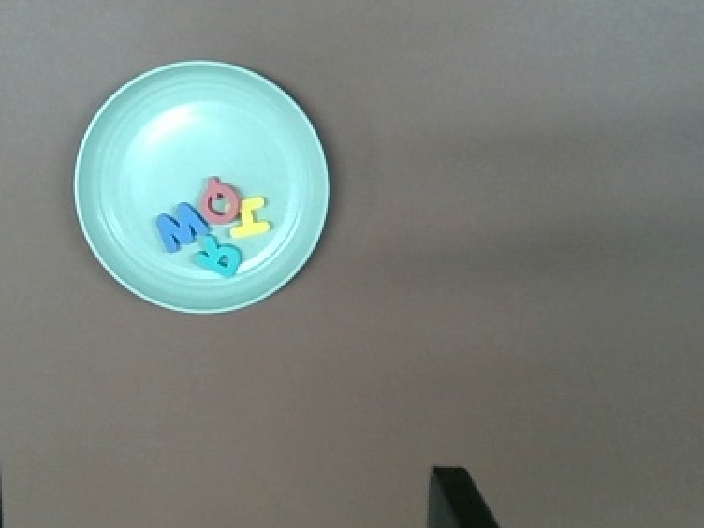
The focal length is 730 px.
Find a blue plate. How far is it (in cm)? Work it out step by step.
Position in the image: (191, 122)
Opposite edges: (75, 187), (328, 187)
Apparent size = 328 - 75 = 253 px
Physical size ≈ 19.8 cm
Distance = focal length × physical size / apparent size = 730 × 19.8 / 253 = 57.1 cm
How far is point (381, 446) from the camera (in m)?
0.630
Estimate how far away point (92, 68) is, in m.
0.572
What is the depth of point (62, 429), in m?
0.631
